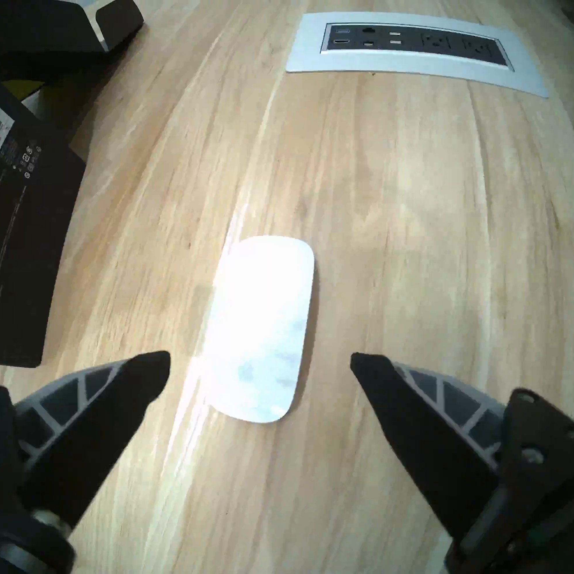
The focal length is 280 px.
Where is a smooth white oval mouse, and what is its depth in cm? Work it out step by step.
Location: (253, 345)
Endpoints: (242, 419), (270, 236)
Span in the image = sqrt((270 - 242)^2 + (419 - 236)^2) = 185 px
Physical span ≈ 11.2 cm
Distance = focal length * physical span / span in the image = 280 * 11.2 / 185 = 17.0 cm
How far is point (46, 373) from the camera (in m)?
0.203
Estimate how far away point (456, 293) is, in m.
0.151
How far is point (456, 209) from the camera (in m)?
0.166
